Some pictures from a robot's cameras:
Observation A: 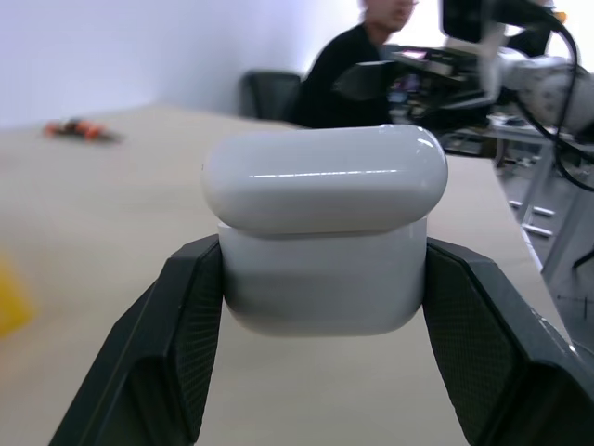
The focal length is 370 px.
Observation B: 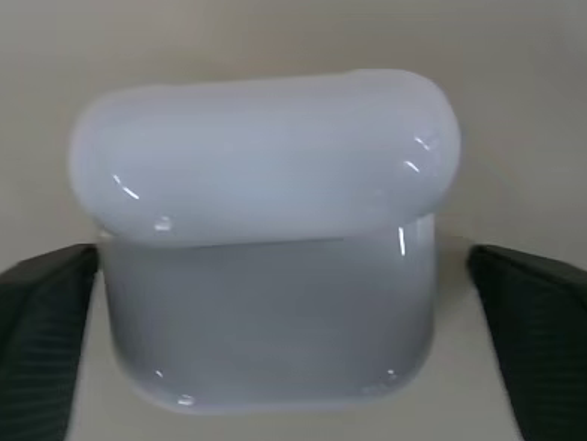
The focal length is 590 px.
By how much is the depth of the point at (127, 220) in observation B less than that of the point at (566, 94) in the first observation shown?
0.245 metres
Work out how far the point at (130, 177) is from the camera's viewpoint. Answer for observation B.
0.071 metres
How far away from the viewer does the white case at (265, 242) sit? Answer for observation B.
0.081 metres
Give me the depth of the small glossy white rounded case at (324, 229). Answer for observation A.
0.079 metres
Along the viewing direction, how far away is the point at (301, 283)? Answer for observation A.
0.086 metres
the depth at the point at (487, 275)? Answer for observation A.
0.071 metres
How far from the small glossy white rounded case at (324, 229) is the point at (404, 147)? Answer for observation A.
0.024 metres
